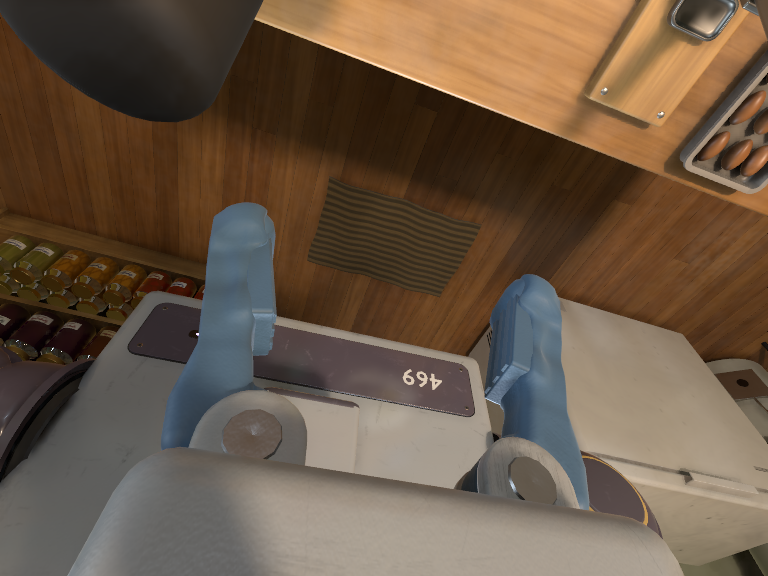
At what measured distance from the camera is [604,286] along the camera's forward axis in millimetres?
1715

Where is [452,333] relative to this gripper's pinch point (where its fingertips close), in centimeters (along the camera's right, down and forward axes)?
(34.3, 23.6, 181.2)

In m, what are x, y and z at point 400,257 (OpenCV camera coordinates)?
(0.071, -0.130, 1.639)

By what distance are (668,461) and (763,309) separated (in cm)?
114.9

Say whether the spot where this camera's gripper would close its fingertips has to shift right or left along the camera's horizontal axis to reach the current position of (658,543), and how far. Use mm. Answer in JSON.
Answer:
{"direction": "right", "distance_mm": 34}

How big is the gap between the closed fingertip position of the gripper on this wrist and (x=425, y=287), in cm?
162.3

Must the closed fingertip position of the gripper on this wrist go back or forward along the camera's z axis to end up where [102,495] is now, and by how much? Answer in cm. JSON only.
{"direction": "forward", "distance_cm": 8.0}

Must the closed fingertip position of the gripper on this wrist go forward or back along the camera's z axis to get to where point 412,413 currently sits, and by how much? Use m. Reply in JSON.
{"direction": "forward", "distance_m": 0.170}

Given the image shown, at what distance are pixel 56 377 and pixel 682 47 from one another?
1.988ft

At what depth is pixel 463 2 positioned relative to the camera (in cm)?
39.2

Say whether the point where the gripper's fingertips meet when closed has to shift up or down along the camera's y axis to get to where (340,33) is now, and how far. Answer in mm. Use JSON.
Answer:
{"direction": "up", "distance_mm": 267}

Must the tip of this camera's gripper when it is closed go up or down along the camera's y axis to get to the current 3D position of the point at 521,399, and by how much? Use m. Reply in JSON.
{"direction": "down", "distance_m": 0.033}

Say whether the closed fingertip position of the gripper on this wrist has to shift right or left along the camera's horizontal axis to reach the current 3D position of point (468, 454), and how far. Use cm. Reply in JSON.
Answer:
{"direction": "right", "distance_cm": 5.9}

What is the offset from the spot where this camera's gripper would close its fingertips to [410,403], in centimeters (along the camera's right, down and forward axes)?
(1.8, 9.6, 17.5)

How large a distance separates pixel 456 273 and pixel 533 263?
327 millimetres

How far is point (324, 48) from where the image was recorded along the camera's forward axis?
1.161 metres

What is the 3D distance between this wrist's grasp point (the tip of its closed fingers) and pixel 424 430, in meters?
0.199

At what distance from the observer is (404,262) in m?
1.655

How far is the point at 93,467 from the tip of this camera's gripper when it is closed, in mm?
213

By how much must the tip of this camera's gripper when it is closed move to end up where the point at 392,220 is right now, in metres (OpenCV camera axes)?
(0.031, -0.262, 1.402)
